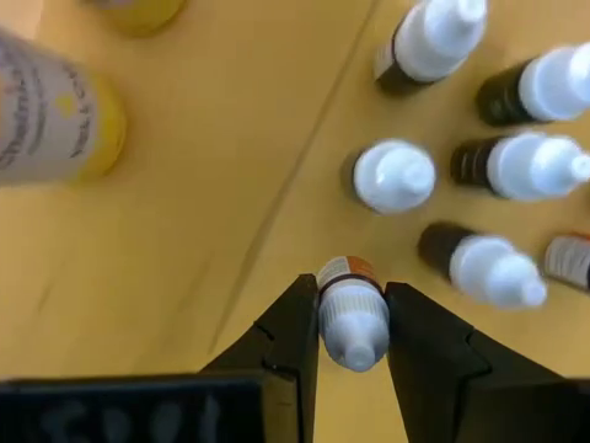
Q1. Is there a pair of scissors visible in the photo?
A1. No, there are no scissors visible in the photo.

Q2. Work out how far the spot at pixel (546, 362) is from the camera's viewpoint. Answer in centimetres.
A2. 14.2 cm

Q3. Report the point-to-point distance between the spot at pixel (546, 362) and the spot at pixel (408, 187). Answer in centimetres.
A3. 10.9 cm

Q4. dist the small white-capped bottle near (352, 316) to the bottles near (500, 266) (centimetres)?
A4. 3.8 cm

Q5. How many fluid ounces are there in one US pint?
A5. There are 16 US fluid ounces in one US pint.

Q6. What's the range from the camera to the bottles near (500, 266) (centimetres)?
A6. 9.2 cm

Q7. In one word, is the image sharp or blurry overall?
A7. Blurry

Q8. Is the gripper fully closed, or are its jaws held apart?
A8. Partly open, around a bottle

